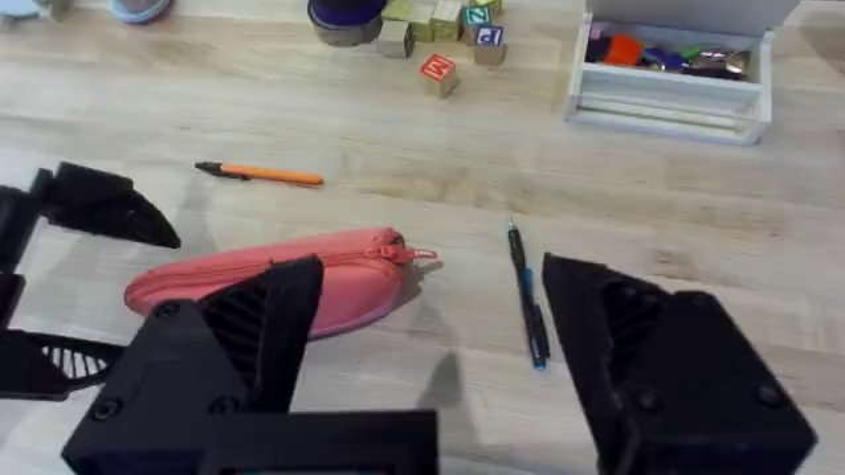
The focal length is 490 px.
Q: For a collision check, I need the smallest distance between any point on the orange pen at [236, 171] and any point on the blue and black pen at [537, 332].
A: 0.199m
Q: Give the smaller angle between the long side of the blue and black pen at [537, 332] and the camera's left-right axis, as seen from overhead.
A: 84 deg
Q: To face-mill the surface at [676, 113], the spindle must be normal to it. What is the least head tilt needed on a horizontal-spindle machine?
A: 89 deg
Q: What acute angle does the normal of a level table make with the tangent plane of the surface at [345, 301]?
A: 21 deg
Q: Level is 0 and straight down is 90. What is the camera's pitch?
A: 66 deg
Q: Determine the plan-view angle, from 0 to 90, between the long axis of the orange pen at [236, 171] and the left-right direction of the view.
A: 9 deg
